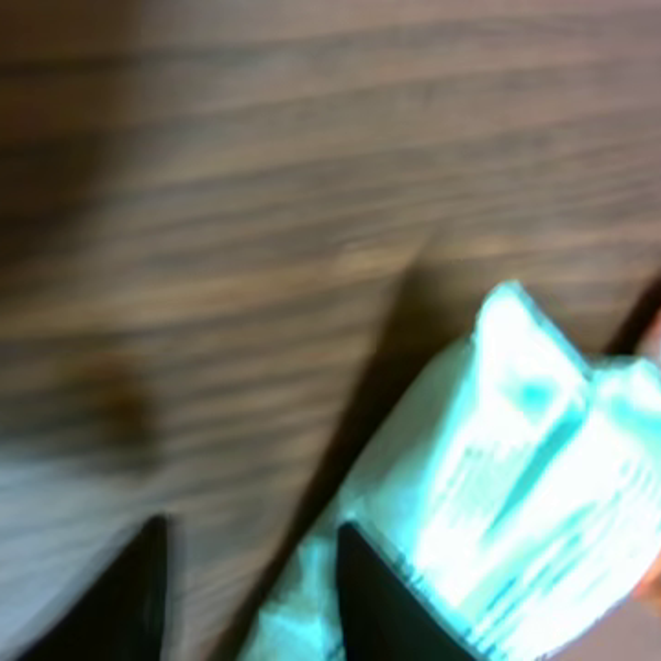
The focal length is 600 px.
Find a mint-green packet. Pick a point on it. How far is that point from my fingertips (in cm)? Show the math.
Where the fingertips would meet: pixel (252, 546), depth ≈ 9.5 cm
Mint-green packet: pixel (513, 489), depth ≈ 10.6 cm
Forward = object depth - fingertip depth = 10.6 - 9.5 = 1.1 cm
Right of the fingertips ≈ 4.7 cm
Down from the fingertips ≈ -0.6 cm
Total distance = √(forward² + right² + down²) = √(1.1² + 4.7² + (-0.6)²) = 4.9 cm
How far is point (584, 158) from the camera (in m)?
0.109
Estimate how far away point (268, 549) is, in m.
0.130
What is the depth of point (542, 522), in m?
0.109
